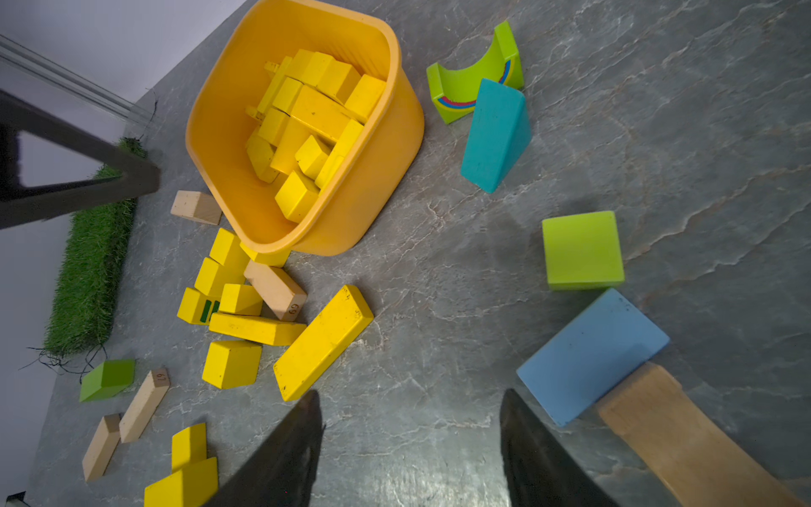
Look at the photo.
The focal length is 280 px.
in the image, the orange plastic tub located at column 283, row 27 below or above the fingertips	Above.
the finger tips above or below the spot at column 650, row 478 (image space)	Above.
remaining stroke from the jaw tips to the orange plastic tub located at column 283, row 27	26.2 centimeters.
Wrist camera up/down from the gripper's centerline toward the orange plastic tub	Up.
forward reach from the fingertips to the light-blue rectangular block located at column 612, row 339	3.6 centimeters.
